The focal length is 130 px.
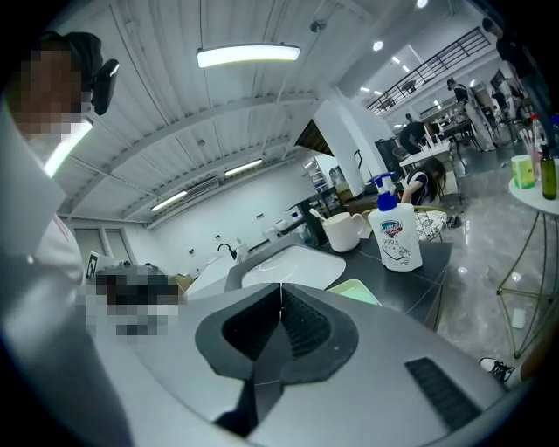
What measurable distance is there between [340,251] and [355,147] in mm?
3171

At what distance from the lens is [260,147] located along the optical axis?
3.516 meters

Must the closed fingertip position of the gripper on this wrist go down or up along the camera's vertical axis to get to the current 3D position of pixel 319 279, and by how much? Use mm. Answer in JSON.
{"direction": "down", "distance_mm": 98}

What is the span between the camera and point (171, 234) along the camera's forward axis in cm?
405.0

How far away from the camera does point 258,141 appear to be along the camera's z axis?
3364 millimetres

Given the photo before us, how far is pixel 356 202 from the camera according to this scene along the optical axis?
2720mm

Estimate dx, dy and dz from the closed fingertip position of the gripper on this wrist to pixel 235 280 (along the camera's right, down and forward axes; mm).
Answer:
(-204, 232, 447)

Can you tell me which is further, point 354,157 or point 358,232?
point 354,157

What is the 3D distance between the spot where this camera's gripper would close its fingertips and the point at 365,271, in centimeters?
23.0

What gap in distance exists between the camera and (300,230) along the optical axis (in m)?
0.586

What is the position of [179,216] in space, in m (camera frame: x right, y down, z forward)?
(-3.764, -0.063, 4.160)

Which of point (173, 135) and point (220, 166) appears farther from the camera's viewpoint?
point (220, 166)

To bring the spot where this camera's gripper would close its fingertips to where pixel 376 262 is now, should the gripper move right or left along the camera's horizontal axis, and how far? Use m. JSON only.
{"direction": "right", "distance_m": 0.213}

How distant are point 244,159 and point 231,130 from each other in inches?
51.25

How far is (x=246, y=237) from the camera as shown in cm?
482.6

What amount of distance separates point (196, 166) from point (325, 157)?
14.368 feet

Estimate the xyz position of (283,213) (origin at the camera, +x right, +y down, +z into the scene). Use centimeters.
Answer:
(7.8, -20.9, 522.3)

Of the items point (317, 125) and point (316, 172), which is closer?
point (317, 125)

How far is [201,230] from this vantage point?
4379 mm

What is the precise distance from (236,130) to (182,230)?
13.003ft

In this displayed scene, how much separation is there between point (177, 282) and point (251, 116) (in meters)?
4.270

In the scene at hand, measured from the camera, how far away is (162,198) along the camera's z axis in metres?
2.939

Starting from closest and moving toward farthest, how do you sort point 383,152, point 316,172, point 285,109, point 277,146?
1. point 383,152
2. point 285,109
3. point 277,146
4. point 316,172

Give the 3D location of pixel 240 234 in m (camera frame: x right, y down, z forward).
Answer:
(-1.523, 0.587, 4.768)

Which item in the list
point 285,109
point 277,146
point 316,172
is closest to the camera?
point 285,109

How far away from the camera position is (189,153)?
2.316m

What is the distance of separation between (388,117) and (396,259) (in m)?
7.130
